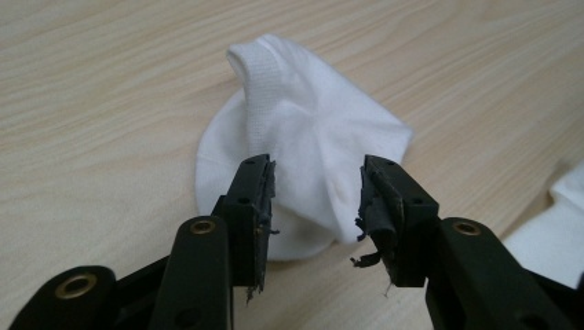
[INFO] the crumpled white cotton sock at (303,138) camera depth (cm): 11.6
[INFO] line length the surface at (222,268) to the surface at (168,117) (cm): 10.8
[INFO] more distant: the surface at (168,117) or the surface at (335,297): surface at (168,117)
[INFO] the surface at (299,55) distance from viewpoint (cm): 13.6
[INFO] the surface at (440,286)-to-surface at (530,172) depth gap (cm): 9.6
